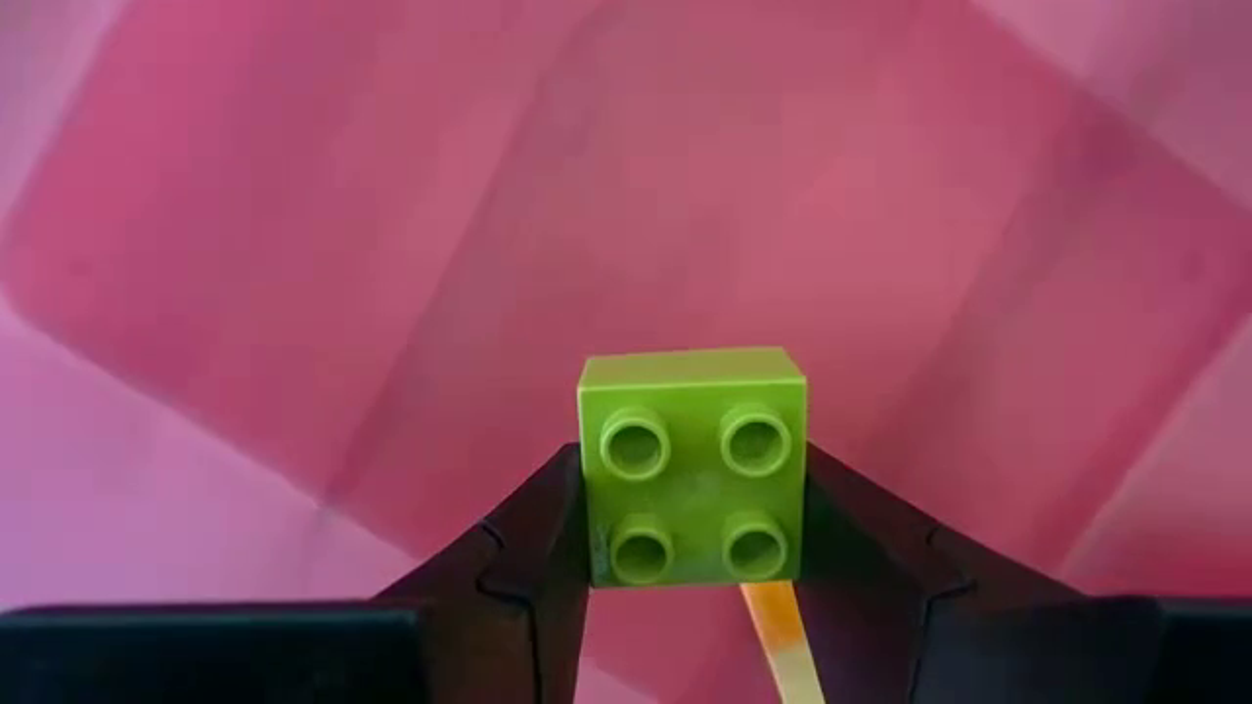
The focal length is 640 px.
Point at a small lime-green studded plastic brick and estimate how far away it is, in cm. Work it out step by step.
Pixel: (689, 466)
Edges: (583, 470), (804, 464)
Size in the image = √((804 − 583)² + (470 − 464)²) = 221 px
True size ≈ 3.1 cm
Distance from the camera = focal length × true size ÷ size in the image = 640 × 3.1 ÷ 221 = 9.0 cm
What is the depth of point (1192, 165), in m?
0.134
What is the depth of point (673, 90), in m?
0.132
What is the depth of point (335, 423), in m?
0.139
